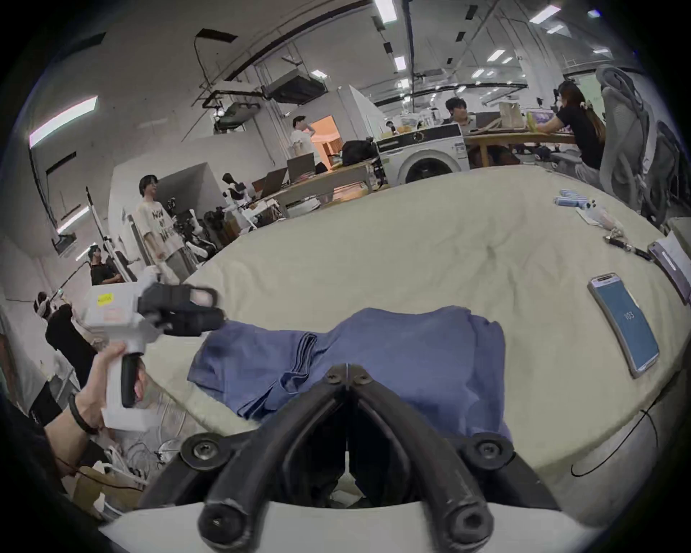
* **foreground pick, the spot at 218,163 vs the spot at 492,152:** The spot at 492,152.
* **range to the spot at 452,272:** 0.28 m.
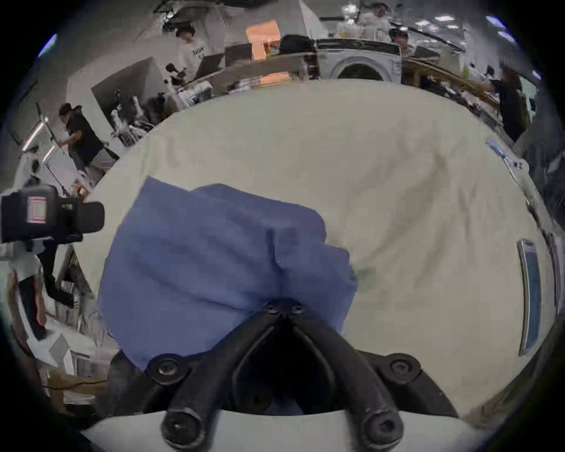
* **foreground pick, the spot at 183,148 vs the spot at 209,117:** The spot at 183,148.
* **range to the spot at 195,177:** 0.22 m.
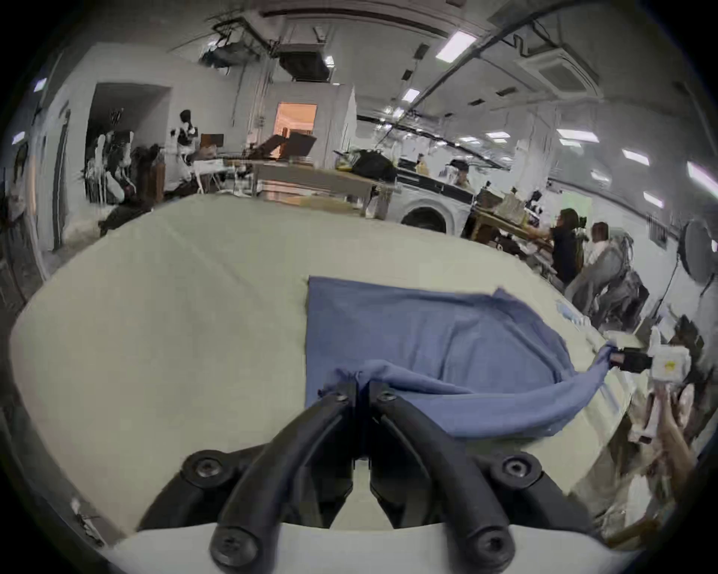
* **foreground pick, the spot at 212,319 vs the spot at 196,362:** The spot at 196,362.
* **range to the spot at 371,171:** 1.13 m.
